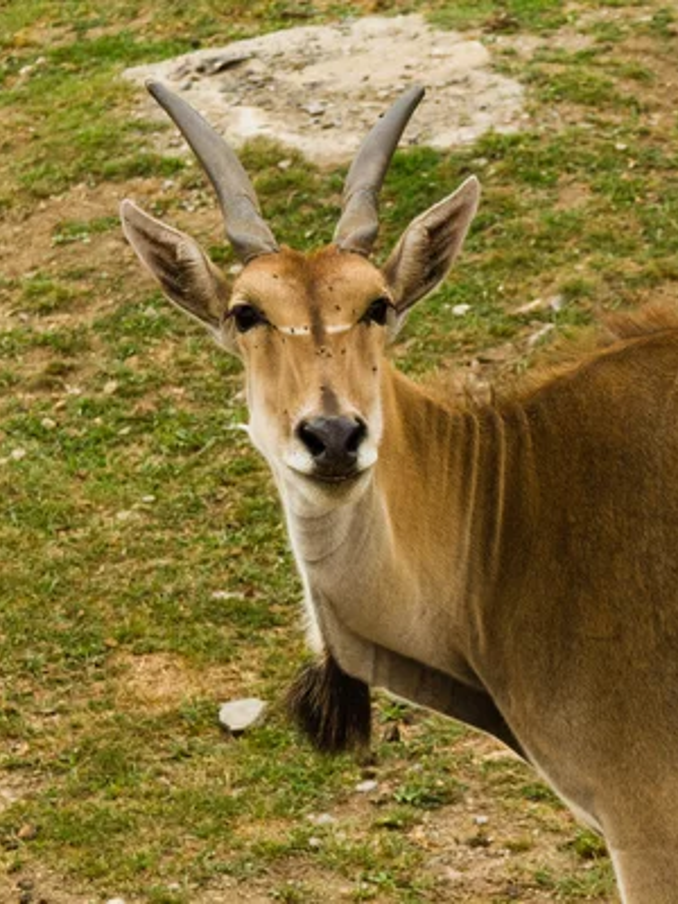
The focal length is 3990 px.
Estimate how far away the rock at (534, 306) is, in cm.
2004.7
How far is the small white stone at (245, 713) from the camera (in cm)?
1478.5
